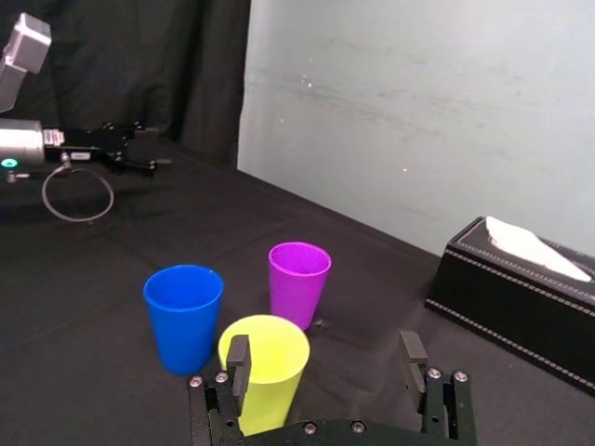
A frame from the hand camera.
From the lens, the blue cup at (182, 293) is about thirty-four centimetres away.
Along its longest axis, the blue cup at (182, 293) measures nine centimetres.
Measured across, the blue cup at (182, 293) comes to five centimetres.
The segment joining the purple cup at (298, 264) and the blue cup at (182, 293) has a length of thirteen centimetres.
